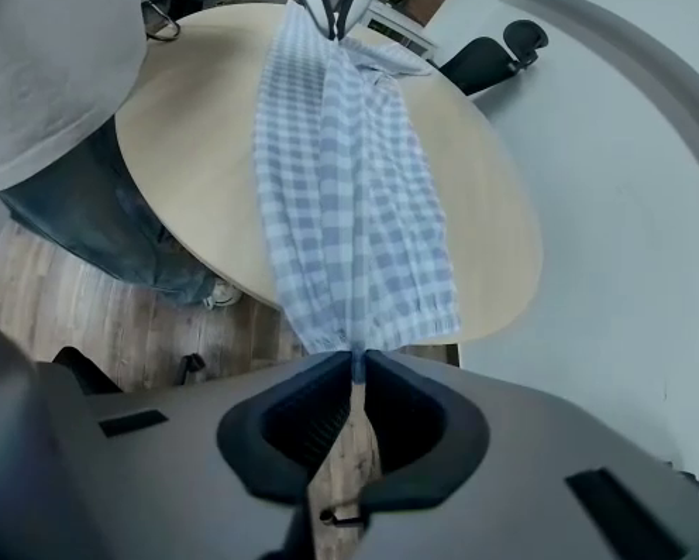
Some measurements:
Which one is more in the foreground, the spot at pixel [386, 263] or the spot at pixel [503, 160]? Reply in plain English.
That's the spot at pixel [386, 263].
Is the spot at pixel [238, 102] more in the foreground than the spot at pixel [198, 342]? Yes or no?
Yes
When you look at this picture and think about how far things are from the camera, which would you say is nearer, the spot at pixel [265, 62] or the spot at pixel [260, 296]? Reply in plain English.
The spot at pixel [260, 296] is the nearer one.
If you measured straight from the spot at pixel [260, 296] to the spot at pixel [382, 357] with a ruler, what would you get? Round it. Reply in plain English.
Just about 10 cm.
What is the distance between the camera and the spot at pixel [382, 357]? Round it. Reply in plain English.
It's 10 cm away.
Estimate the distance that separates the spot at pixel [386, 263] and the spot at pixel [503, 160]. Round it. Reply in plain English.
The distance is about 59 cm.
